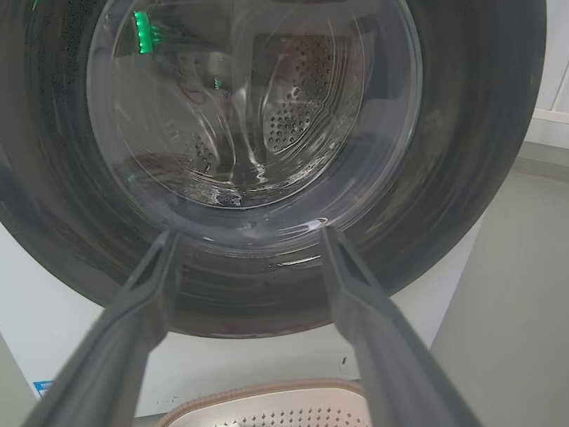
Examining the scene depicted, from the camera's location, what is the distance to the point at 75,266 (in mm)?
315

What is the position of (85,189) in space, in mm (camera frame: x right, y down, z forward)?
(-181, -22, 302)

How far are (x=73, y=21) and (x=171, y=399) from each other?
49.2 centimetres

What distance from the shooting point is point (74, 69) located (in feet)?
0.869

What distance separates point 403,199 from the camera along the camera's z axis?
14.23 inches

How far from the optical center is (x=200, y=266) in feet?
1.187

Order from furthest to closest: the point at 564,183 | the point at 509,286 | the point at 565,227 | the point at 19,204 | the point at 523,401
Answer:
1. the point at 564,183
2. the point at 565,227
3. the point at 509,286
4. the point at 523,401
5. the point at 19,204

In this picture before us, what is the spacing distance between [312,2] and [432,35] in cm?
10.6

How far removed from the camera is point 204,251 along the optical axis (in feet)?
1.202

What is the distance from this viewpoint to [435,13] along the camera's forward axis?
282 millimetres

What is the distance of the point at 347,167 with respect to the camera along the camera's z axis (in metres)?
0.396

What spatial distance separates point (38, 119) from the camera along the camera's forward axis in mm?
262

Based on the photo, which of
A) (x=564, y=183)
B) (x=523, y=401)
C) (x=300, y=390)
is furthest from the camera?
(x=564, y=183)

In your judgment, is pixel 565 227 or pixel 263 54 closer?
pixel 263 54

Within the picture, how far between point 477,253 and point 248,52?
90.3 cm

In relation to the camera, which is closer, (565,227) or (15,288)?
(15,288)

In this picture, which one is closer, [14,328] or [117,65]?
[117,65]

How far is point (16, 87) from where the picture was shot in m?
0.243

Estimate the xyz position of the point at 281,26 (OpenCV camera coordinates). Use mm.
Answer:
(-3, -169, 307)

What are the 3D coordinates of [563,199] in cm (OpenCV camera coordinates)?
(103.7, -5.3, 129.9)

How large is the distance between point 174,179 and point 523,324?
800 mm

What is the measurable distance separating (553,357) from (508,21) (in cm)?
69.8
